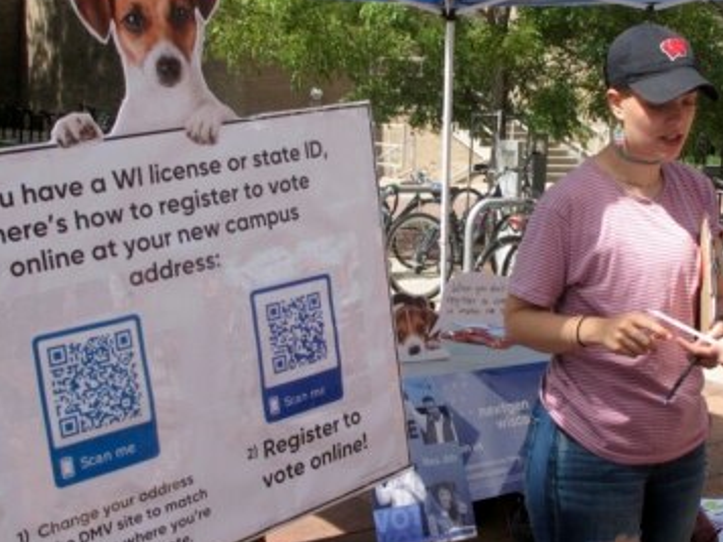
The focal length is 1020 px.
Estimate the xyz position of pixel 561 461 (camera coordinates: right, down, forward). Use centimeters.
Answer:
(43, 41, 217)

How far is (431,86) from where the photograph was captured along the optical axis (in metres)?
11.3

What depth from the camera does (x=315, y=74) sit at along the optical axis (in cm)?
1153

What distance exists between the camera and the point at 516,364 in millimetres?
3872

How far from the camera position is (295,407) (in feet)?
6.90

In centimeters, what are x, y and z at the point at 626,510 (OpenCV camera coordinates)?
(57, 51, 215)

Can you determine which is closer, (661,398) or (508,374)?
(661,398)

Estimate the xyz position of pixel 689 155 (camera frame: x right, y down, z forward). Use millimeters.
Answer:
(4520, -1595, 13674)

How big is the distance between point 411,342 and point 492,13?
295 inches

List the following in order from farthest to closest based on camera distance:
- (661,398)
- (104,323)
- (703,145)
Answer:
(703,145), (661,398), (104,323)

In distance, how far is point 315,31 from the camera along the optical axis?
1095 cm

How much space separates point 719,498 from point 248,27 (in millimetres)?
8280

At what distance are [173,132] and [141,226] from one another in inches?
7.1

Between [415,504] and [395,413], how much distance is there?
4.17ft

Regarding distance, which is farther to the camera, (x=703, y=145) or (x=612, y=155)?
(x=703, y=145)

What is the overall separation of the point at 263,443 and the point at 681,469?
924mm

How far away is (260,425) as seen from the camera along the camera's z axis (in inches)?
80.3

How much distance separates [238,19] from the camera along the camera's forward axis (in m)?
11.4

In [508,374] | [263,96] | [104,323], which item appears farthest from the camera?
[263,96]

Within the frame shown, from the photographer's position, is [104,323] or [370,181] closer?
[104,323]

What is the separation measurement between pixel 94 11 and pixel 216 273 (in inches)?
20.5

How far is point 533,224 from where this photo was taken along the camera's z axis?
2.21 metres

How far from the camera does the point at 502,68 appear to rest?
10644 millimetres
